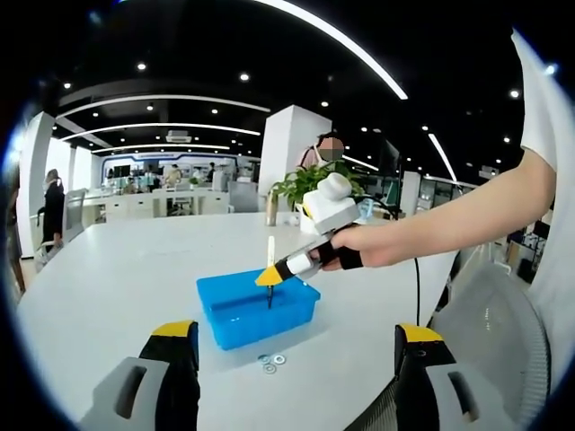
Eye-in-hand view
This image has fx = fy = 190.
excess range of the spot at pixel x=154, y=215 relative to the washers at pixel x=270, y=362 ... 184 centimetres.
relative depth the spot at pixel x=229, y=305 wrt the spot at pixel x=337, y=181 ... 5 centimetres.
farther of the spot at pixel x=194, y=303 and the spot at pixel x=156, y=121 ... The spot at pixel x=156, y=121.
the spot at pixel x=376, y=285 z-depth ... 43 centimetres.
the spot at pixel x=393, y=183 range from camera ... 175 centimetres.
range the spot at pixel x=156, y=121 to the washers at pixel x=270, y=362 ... 514 centimetres.
